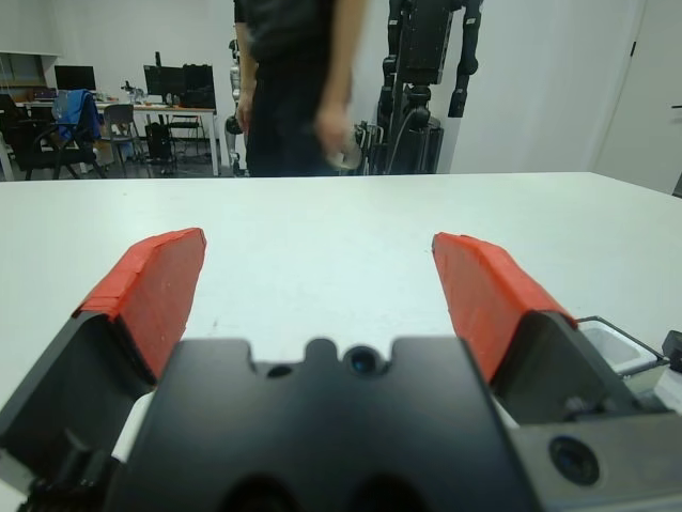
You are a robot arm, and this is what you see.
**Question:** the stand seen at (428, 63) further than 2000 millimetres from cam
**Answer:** No.

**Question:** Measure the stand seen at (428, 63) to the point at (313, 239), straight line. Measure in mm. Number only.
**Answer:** 1313

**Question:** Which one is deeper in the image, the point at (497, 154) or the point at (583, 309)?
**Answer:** point at (497, 154)

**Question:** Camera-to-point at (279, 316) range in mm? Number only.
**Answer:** 257

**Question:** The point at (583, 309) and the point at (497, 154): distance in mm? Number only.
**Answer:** 2803

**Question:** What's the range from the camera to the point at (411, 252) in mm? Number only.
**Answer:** 393

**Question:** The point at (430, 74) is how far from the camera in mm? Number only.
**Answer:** 1419

